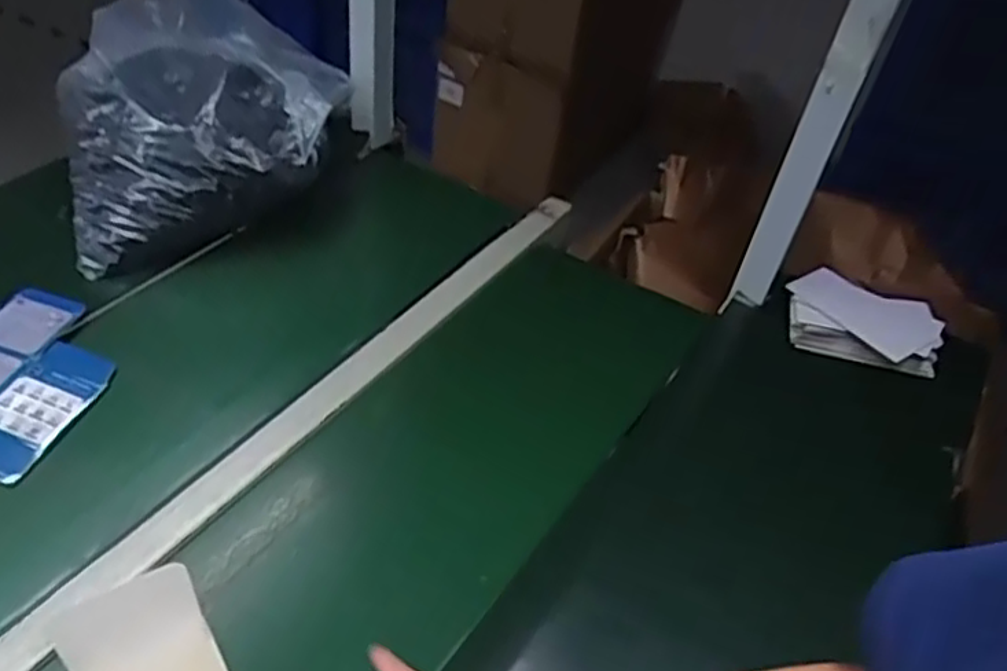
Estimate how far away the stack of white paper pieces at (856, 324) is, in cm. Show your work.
Edges: (790, 303), (943, 341)
Real size ≈ 19.1 cm
Apparent size = √((943 − 790)² + (341 − 303)²) = 158 px
Focal length ≈ 790 px
Distance = focal length × real size ÷ apparent size = 790 × 19.1 ÷ 158 = 95.5 cm
